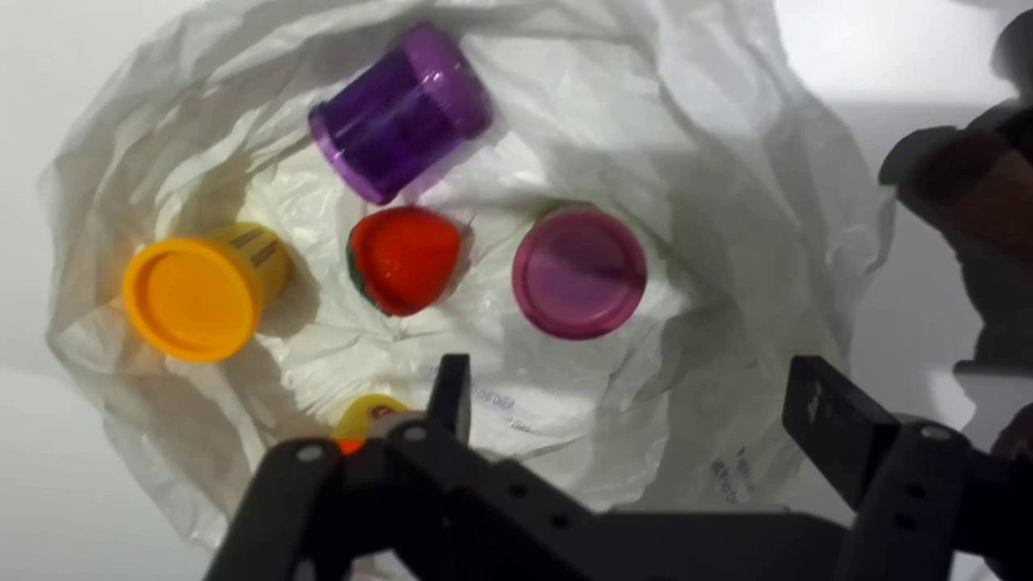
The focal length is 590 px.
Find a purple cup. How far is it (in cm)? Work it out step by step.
Pixel: (403, 117)
Opposite edges: (338, 173), (469, 66)
Apparent span = √((469 - 338)² + (173 - 66)²) = 169 px
Real span ≈ 6.3 cm
Depth = focal length · real span / apparent span = 590 · 6.3 / 169 = 22.0 cm
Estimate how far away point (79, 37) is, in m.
0.249
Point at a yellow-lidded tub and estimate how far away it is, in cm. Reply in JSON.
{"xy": [190, 298], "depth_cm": 23.3}
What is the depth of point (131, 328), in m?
0.235
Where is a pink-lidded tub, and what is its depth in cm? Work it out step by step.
Pixel: (580, 273)
Opposite edges: (512, 273), (646, 273)
Apparent span = 646 - 512 = 134 px
Real span ≈ 5.1 cm
Depth = focal length · real span / apparent span = 590 · 5.1 / 134 = 22.5 cm
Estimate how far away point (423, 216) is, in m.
0.246
